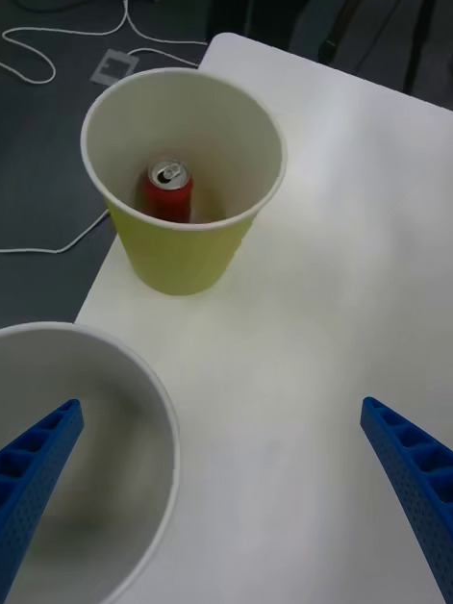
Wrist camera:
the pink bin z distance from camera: Not in view.
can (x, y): (x=168, y=189)
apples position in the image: Not visible.
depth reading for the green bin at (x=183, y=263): 43.6 cm.
